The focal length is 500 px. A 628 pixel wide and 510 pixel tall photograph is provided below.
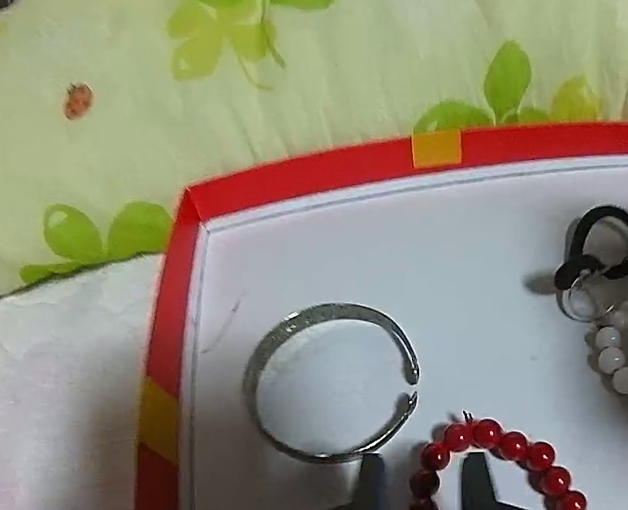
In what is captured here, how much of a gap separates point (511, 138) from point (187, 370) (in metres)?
0.190

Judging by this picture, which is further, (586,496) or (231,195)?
(231,195)

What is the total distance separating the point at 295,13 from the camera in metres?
0.243

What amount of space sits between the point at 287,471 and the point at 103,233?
0.158 meters

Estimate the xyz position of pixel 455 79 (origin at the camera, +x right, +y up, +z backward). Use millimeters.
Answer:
(68, 93, -240)

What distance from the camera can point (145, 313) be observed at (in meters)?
0.231

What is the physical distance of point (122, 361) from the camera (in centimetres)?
21.1

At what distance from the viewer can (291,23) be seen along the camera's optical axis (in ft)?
0.793

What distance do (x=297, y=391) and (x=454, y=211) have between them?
0.114m

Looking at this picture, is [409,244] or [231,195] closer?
[409,244]

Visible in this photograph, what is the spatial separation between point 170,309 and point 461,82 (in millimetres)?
178

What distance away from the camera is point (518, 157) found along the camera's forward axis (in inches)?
9.61

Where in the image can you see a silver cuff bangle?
(335, 313)

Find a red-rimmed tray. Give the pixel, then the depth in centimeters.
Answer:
[542, 140], 23.9 centimeters

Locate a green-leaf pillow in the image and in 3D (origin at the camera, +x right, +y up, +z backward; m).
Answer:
(298, 50), at (-0.012, 0.104, -0.240)

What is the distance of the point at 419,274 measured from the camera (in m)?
0.204

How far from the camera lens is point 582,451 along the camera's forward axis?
0.136 m

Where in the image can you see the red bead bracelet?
[549,466]

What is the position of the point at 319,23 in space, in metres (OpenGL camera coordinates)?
(-0.002, 0.120, -0.241)

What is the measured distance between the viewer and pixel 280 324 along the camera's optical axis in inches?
7.57

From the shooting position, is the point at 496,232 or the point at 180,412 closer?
the point at 180,412
